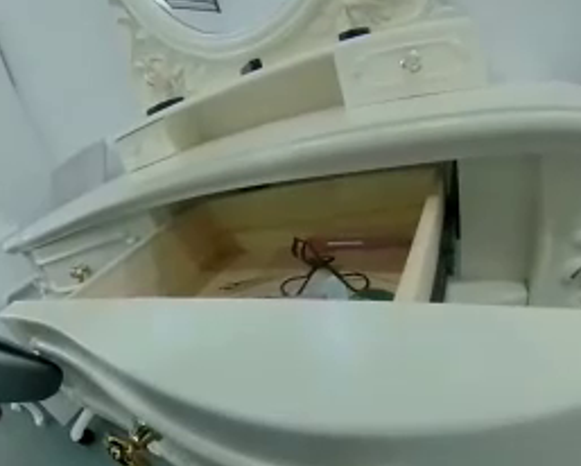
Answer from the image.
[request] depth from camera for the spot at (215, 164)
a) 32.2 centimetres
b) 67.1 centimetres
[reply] a
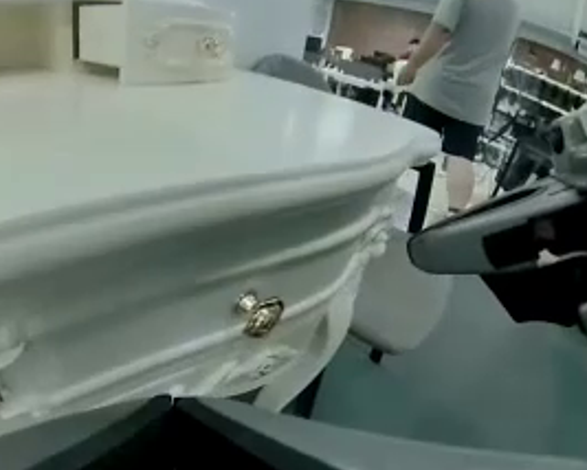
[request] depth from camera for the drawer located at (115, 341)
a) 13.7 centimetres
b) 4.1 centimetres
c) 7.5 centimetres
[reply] a
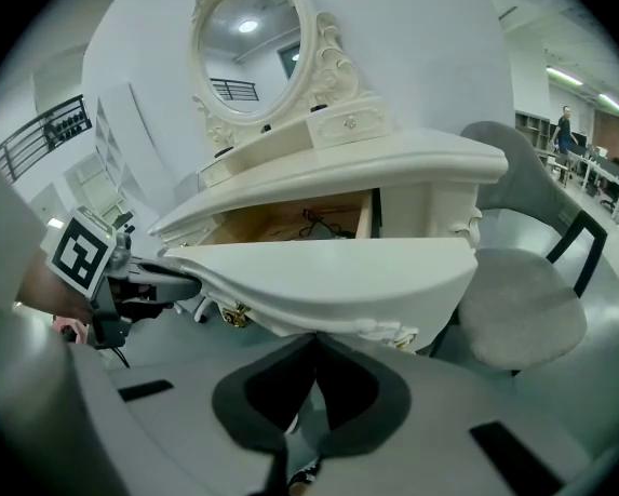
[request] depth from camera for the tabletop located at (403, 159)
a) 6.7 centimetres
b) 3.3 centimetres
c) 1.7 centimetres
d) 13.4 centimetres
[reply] d
